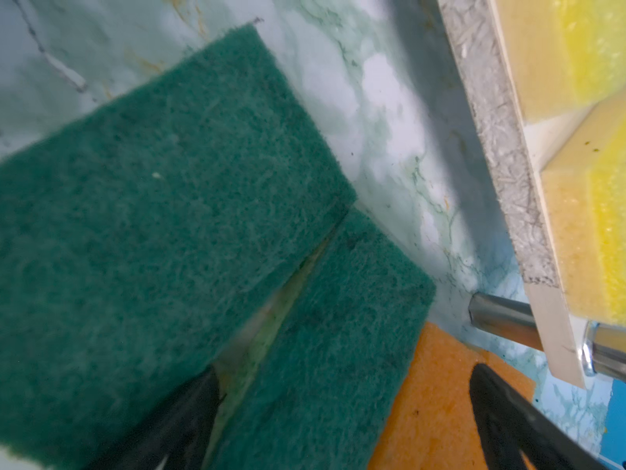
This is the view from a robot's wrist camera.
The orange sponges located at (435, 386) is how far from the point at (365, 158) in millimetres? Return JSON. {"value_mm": 119}
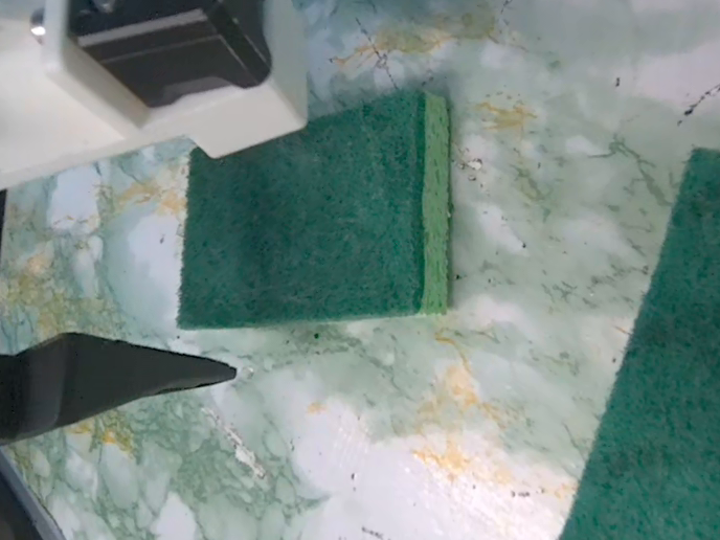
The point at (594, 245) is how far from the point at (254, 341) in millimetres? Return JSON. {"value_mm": 149}
